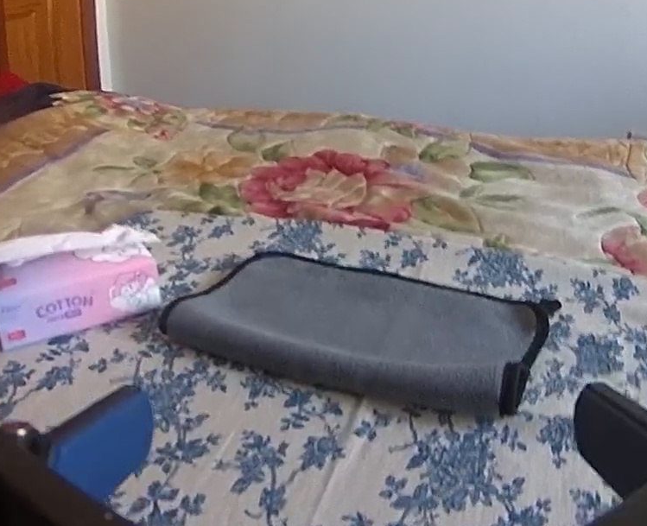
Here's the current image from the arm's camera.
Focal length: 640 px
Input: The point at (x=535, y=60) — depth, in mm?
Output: 1615
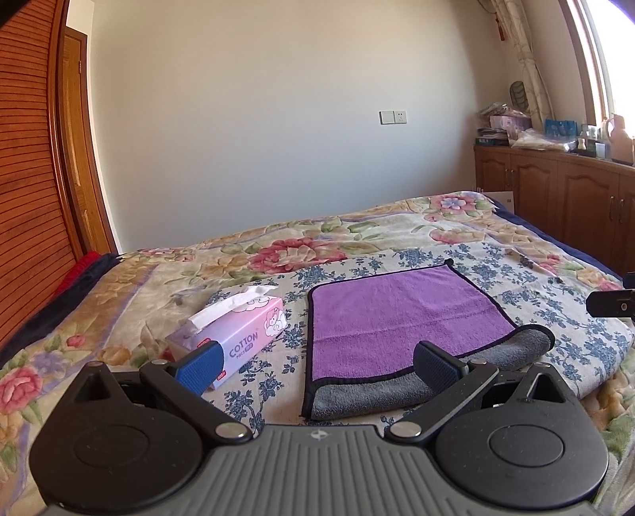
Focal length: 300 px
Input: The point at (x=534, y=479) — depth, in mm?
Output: 35
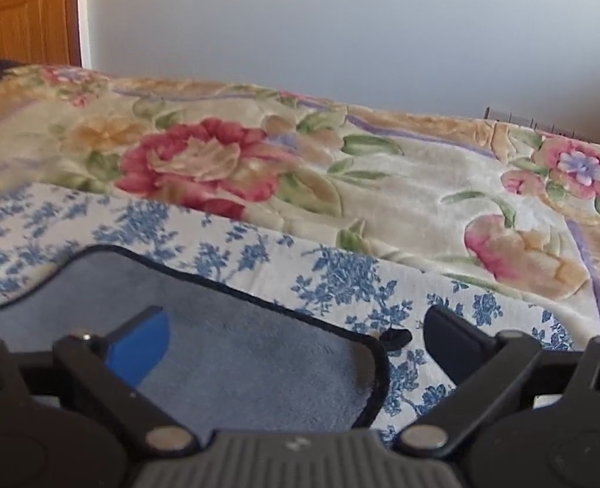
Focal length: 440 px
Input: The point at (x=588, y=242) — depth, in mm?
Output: 492
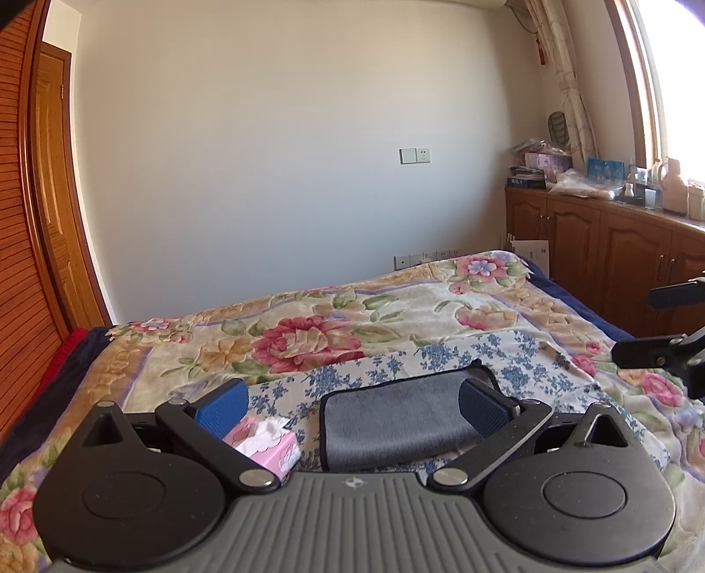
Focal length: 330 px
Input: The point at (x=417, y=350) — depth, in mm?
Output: 643
